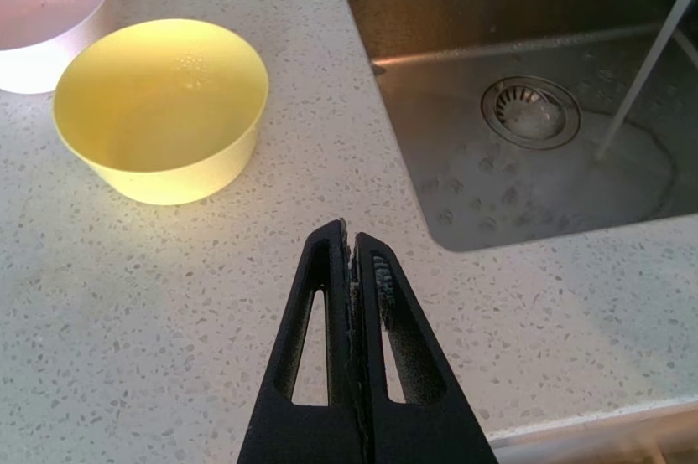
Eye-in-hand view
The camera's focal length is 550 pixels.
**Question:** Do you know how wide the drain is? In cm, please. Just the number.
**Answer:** 11.3

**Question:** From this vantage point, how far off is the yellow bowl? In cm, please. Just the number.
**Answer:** 35.4

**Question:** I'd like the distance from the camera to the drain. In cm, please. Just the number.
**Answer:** 66.6

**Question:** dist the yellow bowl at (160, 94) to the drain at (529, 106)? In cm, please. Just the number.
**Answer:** 49.0

